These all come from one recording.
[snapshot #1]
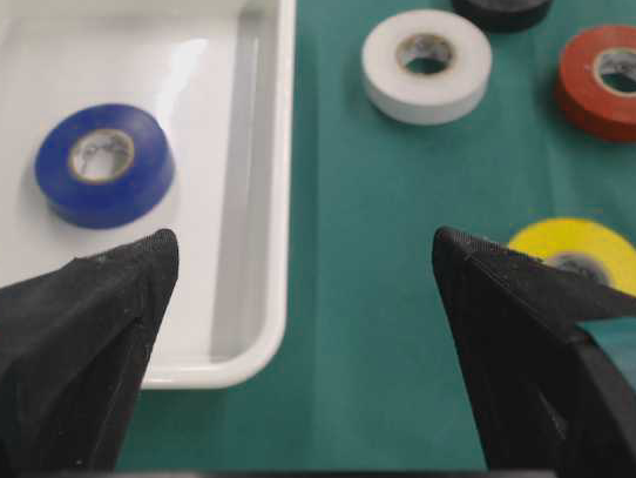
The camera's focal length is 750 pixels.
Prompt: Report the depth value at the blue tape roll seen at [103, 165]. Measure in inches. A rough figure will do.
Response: Its depth is about 17 inches.

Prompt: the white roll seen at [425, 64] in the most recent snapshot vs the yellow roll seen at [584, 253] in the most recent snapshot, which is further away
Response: Looks like the white roll.

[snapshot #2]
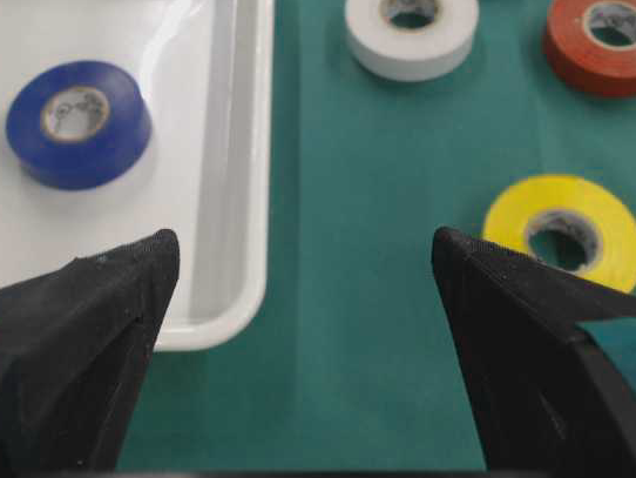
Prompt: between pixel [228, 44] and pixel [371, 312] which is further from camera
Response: pixel [228, 44]

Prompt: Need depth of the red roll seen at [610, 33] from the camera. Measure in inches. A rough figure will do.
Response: The red roll seen at [610, 33] sits about 17 inches away.

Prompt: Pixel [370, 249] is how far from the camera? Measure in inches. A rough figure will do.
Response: It's 15 inches away.

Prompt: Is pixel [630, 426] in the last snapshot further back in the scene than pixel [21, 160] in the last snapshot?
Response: No.

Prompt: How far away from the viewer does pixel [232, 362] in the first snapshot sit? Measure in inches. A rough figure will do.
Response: Estimated at 13 inches.

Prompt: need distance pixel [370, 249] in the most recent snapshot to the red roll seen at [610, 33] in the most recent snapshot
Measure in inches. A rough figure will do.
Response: The distance is about 8 inches.

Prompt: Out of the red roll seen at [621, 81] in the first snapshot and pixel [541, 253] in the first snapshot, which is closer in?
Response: Pixel [541, 253] in the first snapshot is in front.

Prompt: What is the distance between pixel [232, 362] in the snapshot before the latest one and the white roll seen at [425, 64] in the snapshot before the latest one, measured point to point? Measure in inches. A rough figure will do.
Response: Somewhere around 9 inches.

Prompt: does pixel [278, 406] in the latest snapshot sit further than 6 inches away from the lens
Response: Yes.

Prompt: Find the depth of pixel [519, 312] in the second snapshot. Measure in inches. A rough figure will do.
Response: That's 4 inches.

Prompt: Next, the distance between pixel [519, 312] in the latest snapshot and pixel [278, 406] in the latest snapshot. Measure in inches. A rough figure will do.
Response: I get 10 inches.

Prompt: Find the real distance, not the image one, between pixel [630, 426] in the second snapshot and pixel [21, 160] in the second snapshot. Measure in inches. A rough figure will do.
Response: Estimated: 15 inches.

